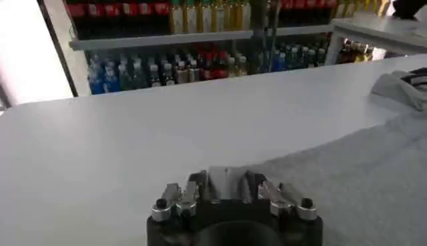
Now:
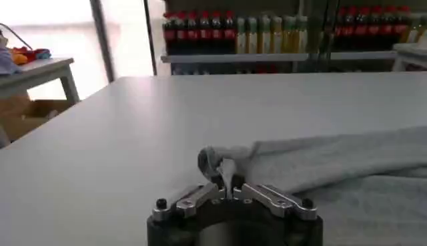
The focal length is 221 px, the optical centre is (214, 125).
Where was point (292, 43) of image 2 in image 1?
[235, 18]
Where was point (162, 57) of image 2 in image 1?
[71, 44]
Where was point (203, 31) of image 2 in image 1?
[126, 4]
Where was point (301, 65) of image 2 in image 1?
[242, 43]
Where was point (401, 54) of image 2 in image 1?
[338, 29]
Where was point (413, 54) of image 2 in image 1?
[351, 30]
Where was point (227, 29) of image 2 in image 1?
[158, 3]
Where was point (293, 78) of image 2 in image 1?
[287, 82]
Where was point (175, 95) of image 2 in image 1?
[139, 150]
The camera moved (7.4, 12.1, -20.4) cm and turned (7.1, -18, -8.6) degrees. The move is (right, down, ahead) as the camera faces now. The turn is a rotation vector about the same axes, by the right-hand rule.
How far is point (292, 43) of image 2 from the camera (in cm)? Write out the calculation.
Match in image 1: (235, 18)
Lens distortion: small
With the camera's turn undone = (235, 18) rotated by (-7.1, 18, 8.6) degrees = (322, 52)
Disparity in x = 322 − 292 = 30 px
Pixels from centre = 322 − 214 = 108 px
Depth = (focal length × move right − pixels from centre × move ahead) ÷ disparity = (221 × 7.4 − 108 × (-20.4)) ÷ 30 = (1635.4 − (-2203.2)) ÷ 30 = 3838.6 ÷ 30 = 128.0 cm
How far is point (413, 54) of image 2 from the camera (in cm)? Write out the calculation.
Match in image 1: (351, 30)
Lens distortion: small
With the camera's turn undone = (351, 30) rotated by (-7.1, 18, 8.6) degrees = (480, 69)
Disparity in x = 480 − 413 = 67 px
Pixels from centre = 480 − 214 = 266 px
Depth = (focal length × move right − pixels from centre × move ahead) ÷ disparity = (221 × 7.4 − 266 × (-20.4)) ÷ 67 = (1635.4 − (-5426.4)) ÷ 67 = 7061.8 ÷ 67 = 105.4 cm
